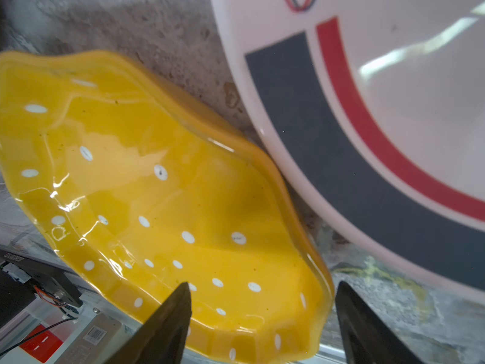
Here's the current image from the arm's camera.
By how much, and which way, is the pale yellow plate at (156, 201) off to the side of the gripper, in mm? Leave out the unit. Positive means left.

58

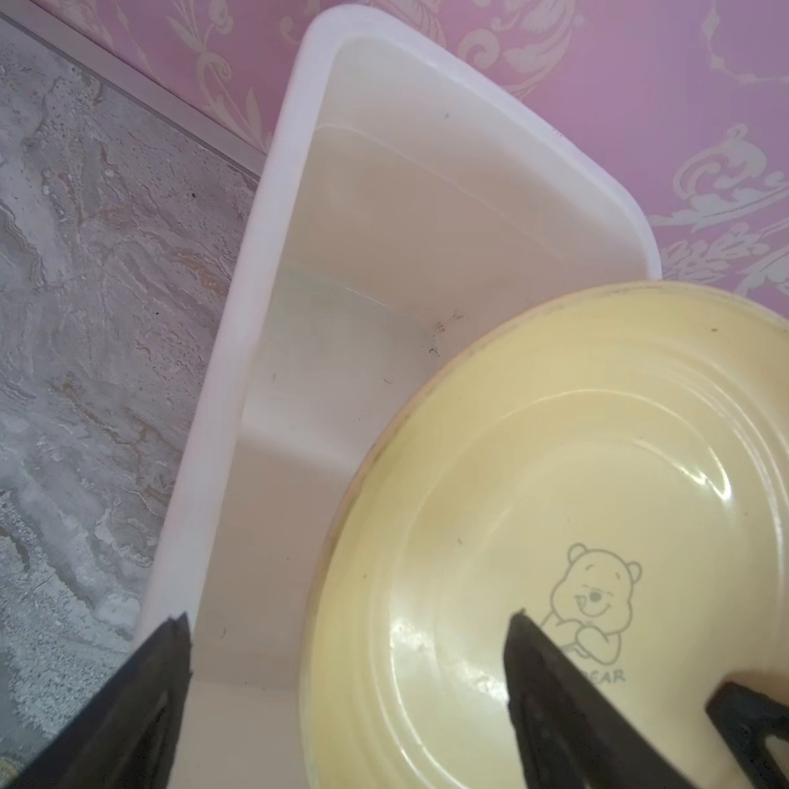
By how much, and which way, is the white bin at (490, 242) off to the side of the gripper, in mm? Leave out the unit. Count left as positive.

-97

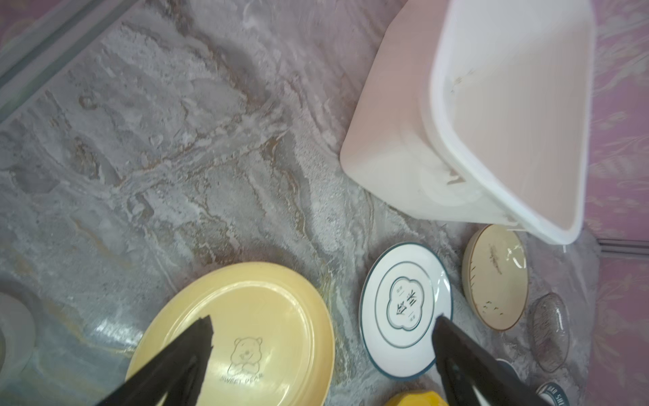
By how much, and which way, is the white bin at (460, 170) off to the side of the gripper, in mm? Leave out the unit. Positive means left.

-104

